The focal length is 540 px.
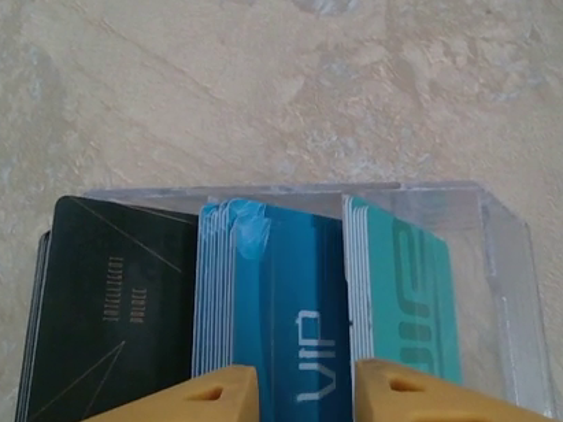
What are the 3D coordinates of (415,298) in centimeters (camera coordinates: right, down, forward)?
(3.4, 2.2, 13.5)

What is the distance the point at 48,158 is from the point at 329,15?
128 mm

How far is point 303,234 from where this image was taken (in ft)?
0.43

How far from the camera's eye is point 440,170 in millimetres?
180

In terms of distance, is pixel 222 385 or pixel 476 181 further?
pixel 476 181

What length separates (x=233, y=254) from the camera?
12.4 centimetres

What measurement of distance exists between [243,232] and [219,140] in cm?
8.6

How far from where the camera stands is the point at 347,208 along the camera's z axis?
0.13 m

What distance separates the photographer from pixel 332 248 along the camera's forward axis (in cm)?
13.4

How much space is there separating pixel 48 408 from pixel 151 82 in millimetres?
142

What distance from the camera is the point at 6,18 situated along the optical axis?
250 millimetres

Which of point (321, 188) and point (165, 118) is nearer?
point (321, 188)

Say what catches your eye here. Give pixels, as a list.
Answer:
- clear box (508, 276)

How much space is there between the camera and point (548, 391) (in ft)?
0.51

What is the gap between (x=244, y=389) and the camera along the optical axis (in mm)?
81

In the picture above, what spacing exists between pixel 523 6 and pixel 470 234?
0.09m

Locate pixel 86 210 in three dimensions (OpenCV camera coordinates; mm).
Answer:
(-45, 0, 125)

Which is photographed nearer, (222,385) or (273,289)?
(222,385)
